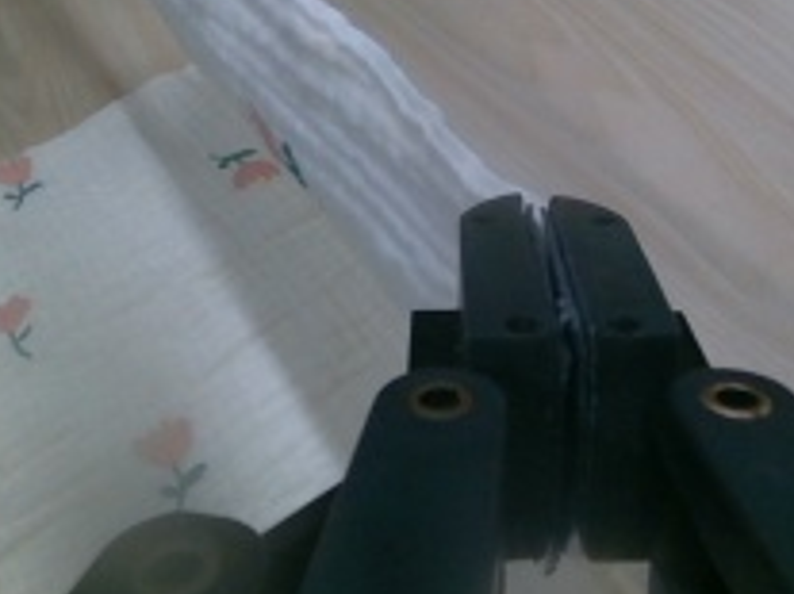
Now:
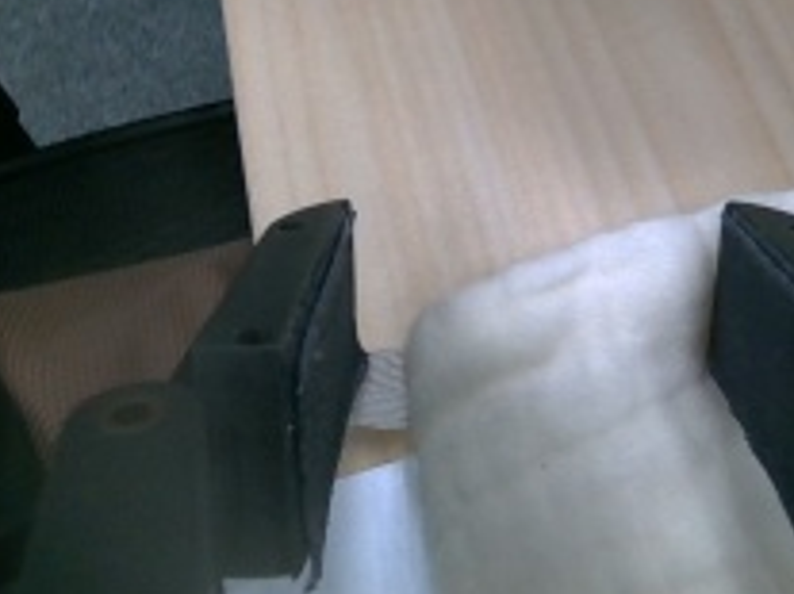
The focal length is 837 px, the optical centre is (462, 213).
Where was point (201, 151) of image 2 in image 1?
out of view
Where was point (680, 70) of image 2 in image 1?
[49, 179]
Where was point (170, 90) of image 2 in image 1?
out of view
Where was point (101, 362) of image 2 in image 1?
out of view
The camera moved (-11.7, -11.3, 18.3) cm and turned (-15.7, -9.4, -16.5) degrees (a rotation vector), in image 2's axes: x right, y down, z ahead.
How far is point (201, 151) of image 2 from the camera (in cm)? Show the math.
In image 1: out of view, so can't triangulate
Depth by eye ≈ 33.0 cm
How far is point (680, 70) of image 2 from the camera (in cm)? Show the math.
In image 1: (49, 179)
Lens distortion: small
Corrected for the turn = (49, 179) rotated by (15.7, 9.4, 16.5) degrees = (245, -147)
Shift in x = 245 − 680 = -435 px
Pixels from centre = 245 − 462 = -217 px
Depth = (focal length × move right − pixels from centre × move ahead) ÷ shift = (837 × (-11.7) − (-217) × 18.3) ÷ (-435) = (-9792.9 − (-3971.1)) ÷ (-435) = -5821.8 ÷ (-435) = 13.4 cm
